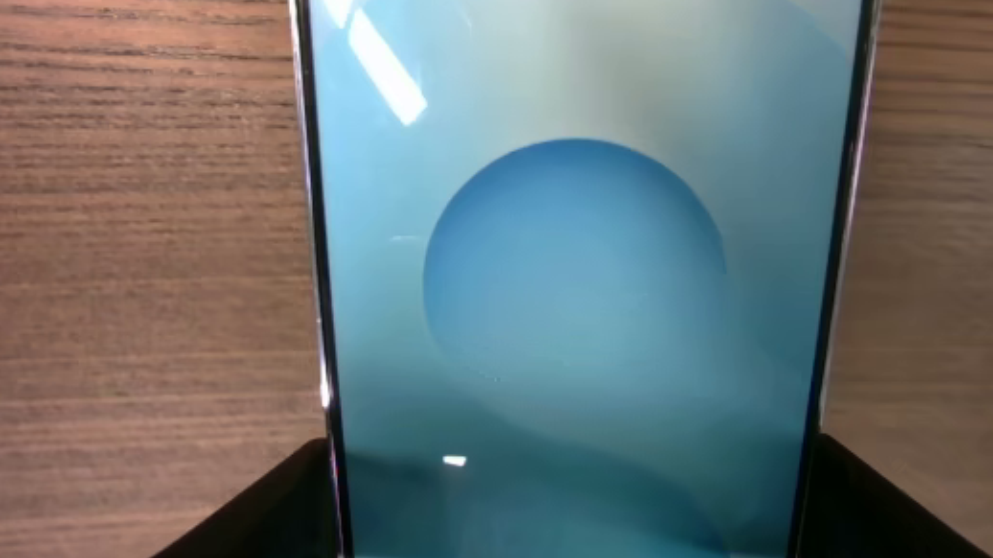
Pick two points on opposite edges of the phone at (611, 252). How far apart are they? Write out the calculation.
Real size ≈ 6.9 cm
Edge pixels: (315, 252), (842, 252)
Size in the image = 842 - 315 = 527 px
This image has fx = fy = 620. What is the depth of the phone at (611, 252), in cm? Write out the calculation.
Depth = focal length × real size / size in the image = 620 × 6.9 / 527 = 8.1 cm
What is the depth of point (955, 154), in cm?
12.4
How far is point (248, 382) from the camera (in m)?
0.124
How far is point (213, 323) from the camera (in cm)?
12.1
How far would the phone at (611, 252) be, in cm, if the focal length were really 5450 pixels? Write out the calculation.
Depth = focal length × real size / size in the image = 5450 × 6.9 / 527 = 71.4 cm
